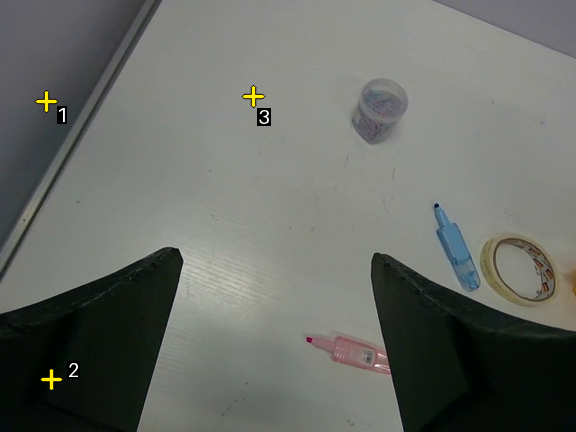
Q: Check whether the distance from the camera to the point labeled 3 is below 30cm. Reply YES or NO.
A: NO
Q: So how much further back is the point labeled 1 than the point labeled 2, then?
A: 32.7cm
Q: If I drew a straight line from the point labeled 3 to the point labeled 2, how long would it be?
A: 43.2cm
